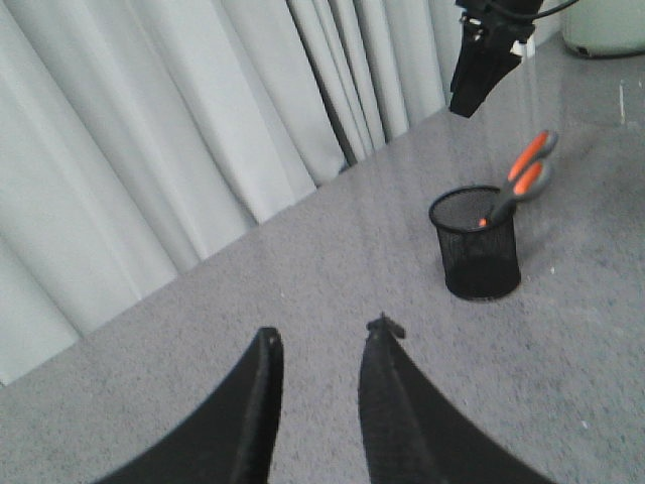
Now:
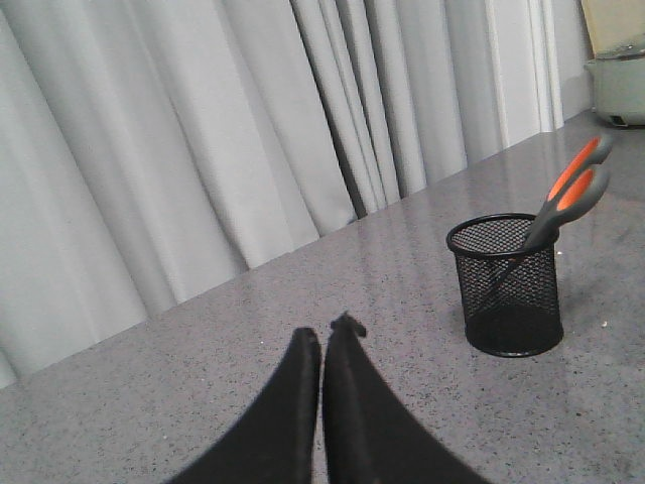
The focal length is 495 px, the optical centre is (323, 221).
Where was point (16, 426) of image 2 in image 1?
[95, 376]
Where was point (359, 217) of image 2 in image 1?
[350, 164]
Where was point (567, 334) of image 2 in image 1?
[524, 279]
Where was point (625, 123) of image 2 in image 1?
[589, 54]
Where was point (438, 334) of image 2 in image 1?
[424, 283]
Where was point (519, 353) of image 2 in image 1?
[486, 297]
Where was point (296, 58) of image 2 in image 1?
[283, 22]
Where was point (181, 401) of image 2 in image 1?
[227, 349]
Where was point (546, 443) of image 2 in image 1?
[504, 369]
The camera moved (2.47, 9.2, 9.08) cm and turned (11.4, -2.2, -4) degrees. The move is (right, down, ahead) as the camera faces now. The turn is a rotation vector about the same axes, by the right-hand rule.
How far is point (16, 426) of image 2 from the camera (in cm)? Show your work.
In image 1: (95, 376)
Lens distortion: small
With the camera's turn undone = (95, 376) rotated by (-11.4, 2.2, 4) degrees = (85, 471)
Disparity in x = 85 - 16 = 69 px
Pixels from centre = 85 - 323 = -238 px
Depth = (focal length · move right - pixels from centre · move ahead) / disparity = (495 · 2.47 - (-238) · 9.08) / 69 = (1222.65 - (-2161.04)) / 69 = 3383.69 / 69 = 49.0 cm
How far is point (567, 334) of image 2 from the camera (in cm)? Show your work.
In image 1: (524, 279)
Lens distortion: small
With the camera's turn undone = (524, 279) rotated by (-11.4, 2.2, 4) degrees = (548, 400)
Disparity in y = 400 - 334 = 66 px
Pixels from centre = 400 - 221 = 179 px
Depth = (focal length · move down - pixels from centre · move ahead) / disparity = (495 · 9.2 - 179 · 9.08) / 66 = (4554 - 1625.32) / 66 = 2928.68 / 66 = 44.4 cm
